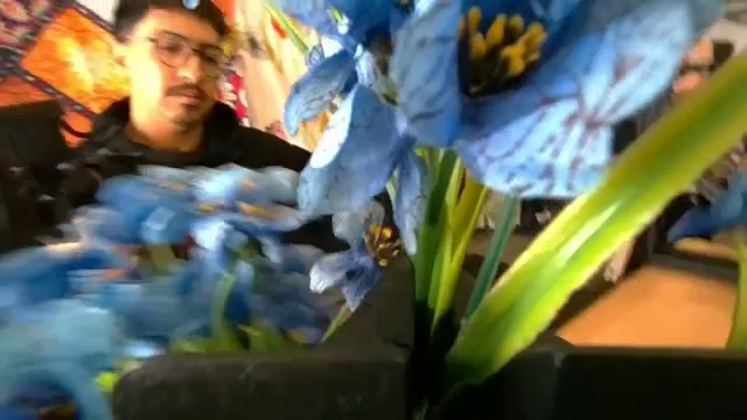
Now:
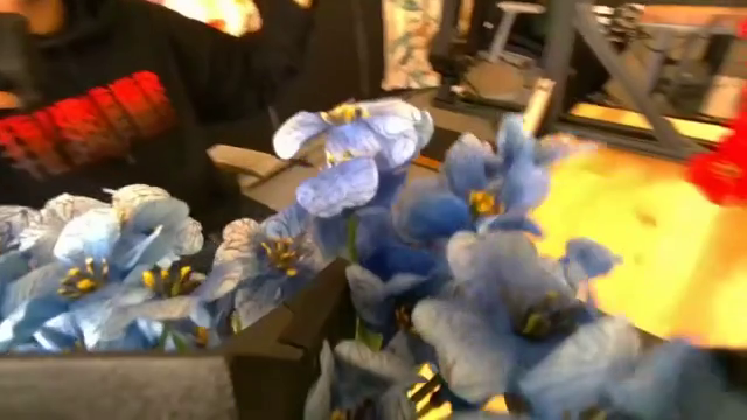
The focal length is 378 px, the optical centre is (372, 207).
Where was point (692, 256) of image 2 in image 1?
out of view
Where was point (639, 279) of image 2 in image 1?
out of view
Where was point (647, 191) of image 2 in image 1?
out of view
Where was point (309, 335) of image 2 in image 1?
on the gripper
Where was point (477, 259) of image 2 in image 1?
moved
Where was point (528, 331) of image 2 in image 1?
on the gripper
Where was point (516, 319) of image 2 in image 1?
on the gripper
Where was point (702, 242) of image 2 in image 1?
out of view
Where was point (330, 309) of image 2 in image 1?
on the gripper
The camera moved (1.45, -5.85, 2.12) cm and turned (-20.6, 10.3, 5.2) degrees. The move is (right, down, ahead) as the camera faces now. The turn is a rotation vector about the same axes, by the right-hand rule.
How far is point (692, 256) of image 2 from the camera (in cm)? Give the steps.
Same point in image 1: out of view, so can't triangulate
Depth by eye: about 47.6 cm
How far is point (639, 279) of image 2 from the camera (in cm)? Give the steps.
Same point in image 1: out of view, so can't triangulate
Depth by eye: about 45.4 cm
